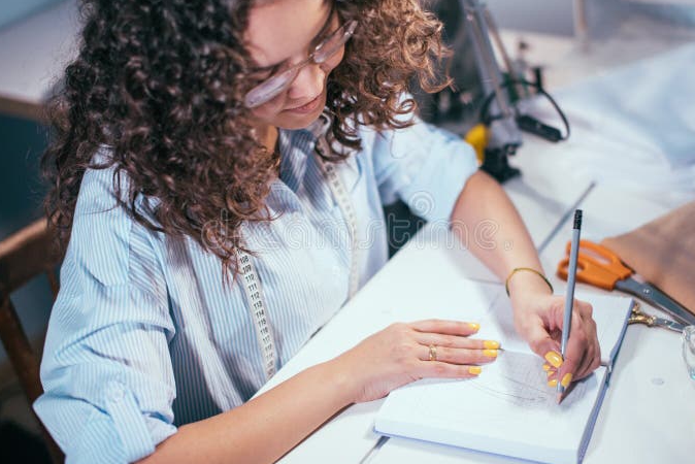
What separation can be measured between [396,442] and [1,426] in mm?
1581

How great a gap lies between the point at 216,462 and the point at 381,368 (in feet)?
0.74

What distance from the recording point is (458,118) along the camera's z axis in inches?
63.4

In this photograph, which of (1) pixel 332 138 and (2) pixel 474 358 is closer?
(2) pixel 474 358

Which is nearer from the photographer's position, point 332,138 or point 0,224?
point 332,138

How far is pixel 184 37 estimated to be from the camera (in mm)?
814

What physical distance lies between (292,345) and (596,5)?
1.18 metres

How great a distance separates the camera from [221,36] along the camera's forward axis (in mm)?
800

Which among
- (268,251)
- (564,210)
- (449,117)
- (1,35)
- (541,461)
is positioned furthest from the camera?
(1,35)

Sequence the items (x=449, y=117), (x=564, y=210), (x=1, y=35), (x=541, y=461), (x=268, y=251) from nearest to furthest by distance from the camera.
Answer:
(x=541, y=461)
(x=268, y=251)
(x=564, y=210)
(x=449, y=117)
(x=1, y=35)

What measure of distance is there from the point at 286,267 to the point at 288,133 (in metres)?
0.21

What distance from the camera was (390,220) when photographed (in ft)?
4.94

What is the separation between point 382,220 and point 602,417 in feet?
1.74

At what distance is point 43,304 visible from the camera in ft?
7.43

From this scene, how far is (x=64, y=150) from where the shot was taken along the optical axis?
1022mm

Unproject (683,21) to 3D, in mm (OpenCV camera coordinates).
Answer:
(794, -499, 1790)

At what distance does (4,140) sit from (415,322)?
1.70 metres

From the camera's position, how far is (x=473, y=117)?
5.20 ft

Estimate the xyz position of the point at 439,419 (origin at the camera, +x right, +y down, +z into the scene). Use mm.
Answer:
(107, 216, 885)

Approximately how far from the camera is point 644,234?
3.69ft

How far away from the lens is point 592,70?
1.68 meters

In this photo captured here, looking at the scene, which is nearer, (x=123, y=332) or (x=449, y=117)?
(x=123, y=332)

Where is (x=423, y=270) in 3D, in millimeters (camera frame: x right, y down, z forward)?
(119, 61, 1198)
